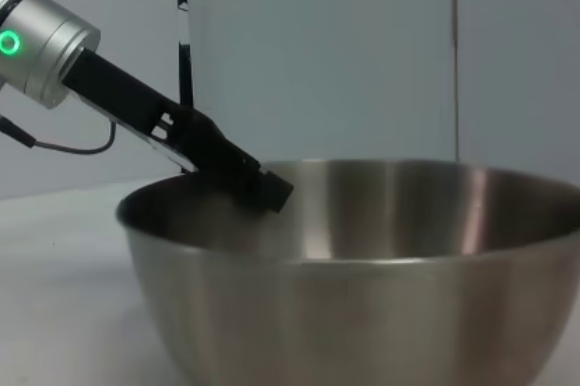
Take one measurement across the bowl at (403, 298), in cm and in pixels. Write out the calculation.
Physical span ≈ 17.7 cm
Opposite edges: (144, 295), (575, 295)
Apparent span = 575 − 144 = 431 px
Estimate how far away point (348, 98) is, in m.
0.813
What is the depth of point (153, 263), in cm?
35.4
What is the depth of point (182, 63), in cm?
101.5
